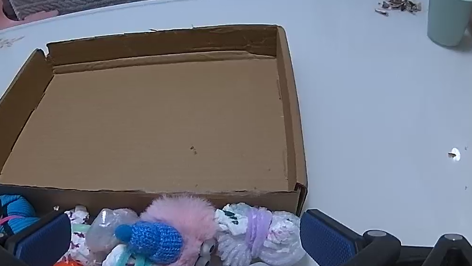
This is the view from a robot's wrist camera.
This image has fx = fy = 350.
[INFO] the blue knitted cap at pixel column 157, row 241 depth estimate: 8.9in
[INFO] the blue knitted cap at pixel column 157, row 241 max extent: 1.7in
[INFO] the blue knitted cap at pixel column 157, row 241 width (real): 1.0in
[INFO] the cardboard box at pixel column 117, row 121 observed depth: 14.9in
[INFO] distance the blue knitted cap at pixel column 157, row 241 to the cardboard box at pixel column 117, row 121: 7.2in
